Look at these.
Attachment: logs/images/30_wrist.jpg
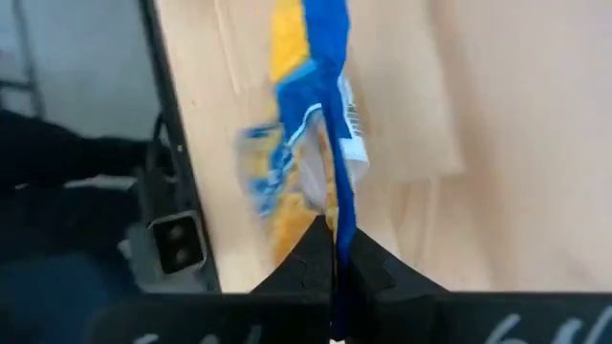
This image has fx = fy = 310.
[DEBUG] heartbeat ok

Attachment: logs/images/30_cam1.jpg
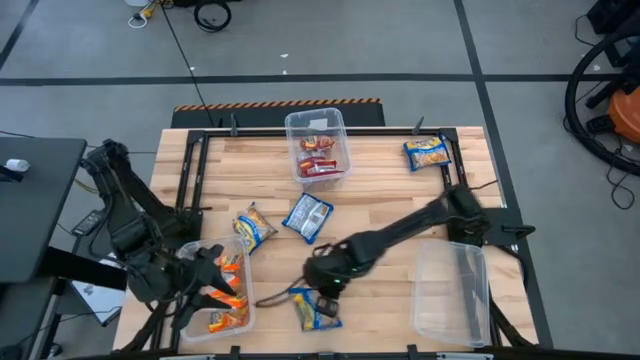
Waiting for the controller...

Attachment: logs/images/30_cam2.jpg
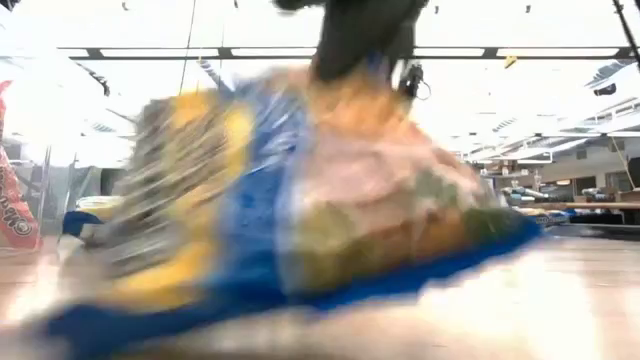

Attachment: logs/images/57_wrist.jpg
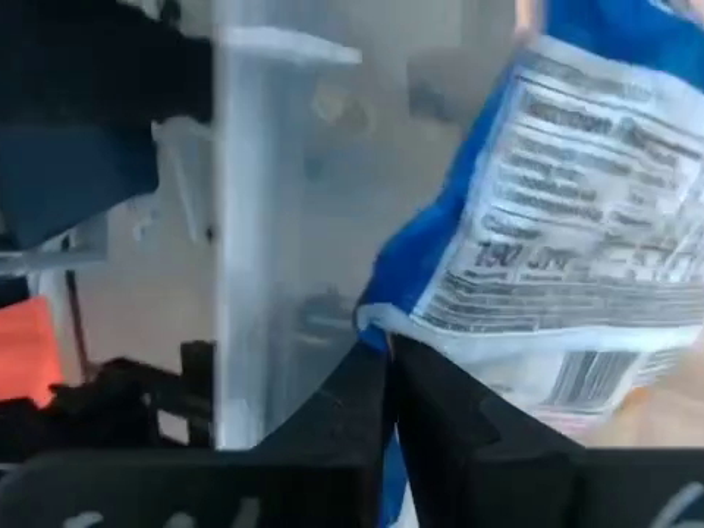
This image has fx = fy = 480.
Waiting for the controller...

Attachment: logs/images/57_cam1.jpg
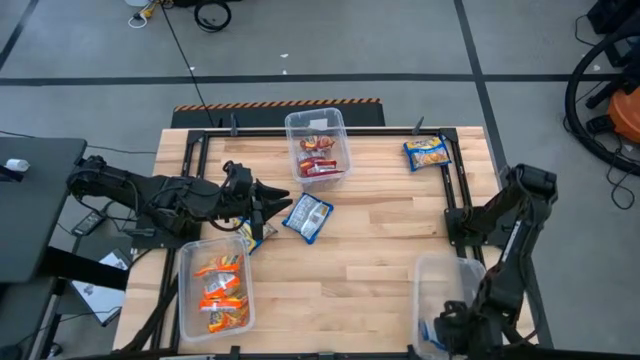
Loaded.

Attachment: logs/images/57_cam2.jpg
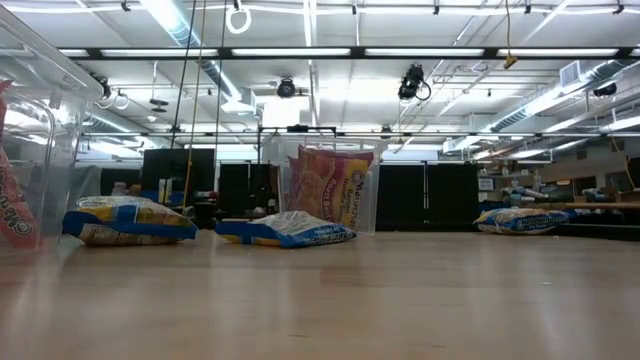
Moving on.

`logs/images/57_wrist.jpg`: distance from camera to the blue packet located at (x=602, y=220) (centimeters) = 10.7
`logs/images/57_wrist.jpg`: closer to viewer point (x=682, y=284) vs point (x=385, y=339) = point (x=385, y=339)
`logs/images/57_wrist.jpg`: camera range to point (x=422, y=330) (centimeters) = 10.0
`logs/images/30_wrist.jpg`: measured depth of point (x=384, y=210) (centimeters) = 18.5
